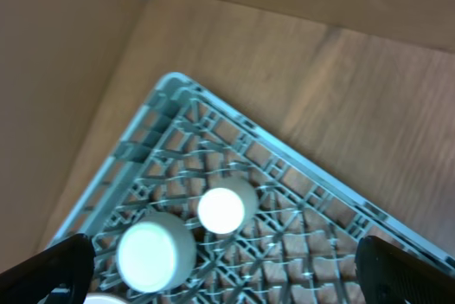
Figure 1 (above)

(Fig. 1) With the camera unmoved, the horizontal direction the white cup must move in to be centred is right.
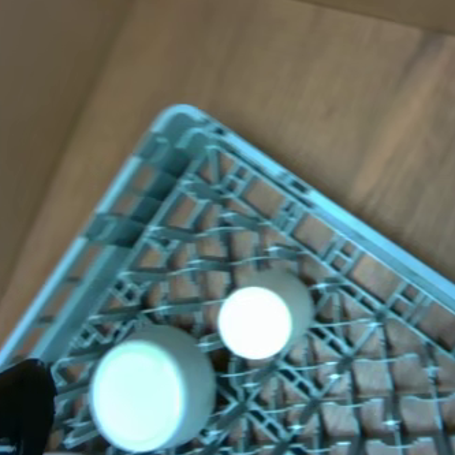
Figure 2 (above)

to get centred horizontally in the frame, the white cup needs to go right.
